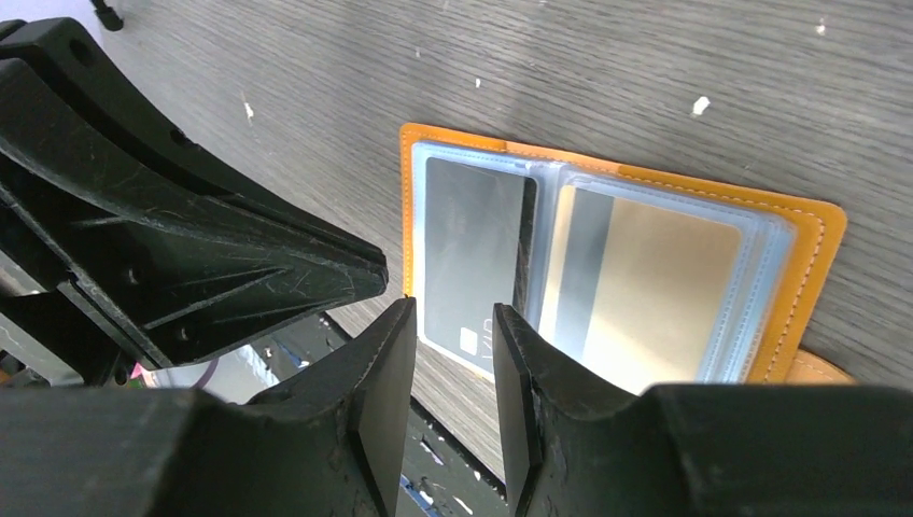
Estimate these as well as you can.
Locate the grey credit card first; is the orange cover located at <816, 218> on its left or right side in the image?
right
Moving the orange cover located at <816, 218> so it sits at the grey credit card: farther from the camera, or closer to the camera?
farther
